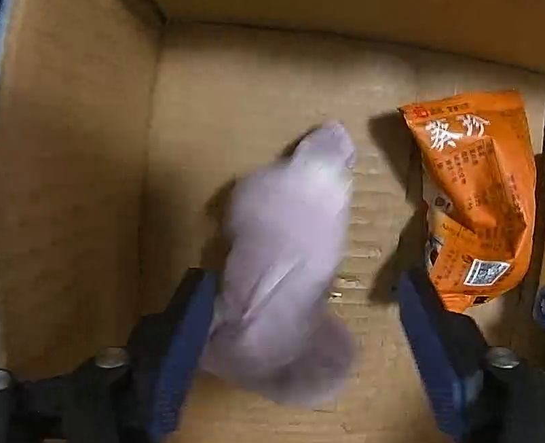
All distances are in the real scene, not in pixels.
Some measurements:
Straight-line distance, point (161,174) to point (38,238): 8.4 centimetres.
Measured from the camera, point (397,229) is 18.6 centimetres away.
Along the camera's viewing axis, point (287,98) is 17.2 centimetres out.
